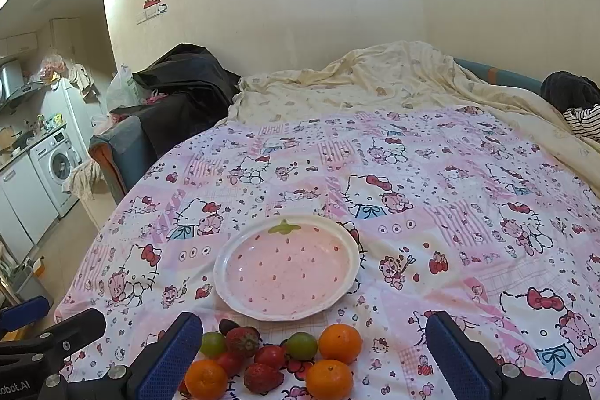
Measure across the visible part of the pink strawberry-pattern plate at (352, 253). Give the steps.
True span ≈ 20.0 cm
Edges: (216, 291), (357, 244)
Span in the image = sqrt((357 - 216)^2 + (291 - 244)^2) = 149 px
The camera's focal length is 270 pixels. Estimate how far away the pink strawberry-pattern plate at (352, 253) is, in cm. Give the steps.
Distance from the camera = focal length * true span / span in the image = 270 * 20.0 / 149 = 36.2 cm
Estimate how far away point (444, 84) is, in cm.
108.6
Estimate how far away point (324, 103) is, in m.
1.03
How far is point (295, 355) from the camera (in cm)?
26.6
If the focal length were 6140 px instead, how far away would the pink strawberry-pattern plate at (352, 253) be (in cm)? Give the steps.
Distance from the camera = focal length * true span / span in the image = 6140 * 20.0 / 149 = 824.2 cm
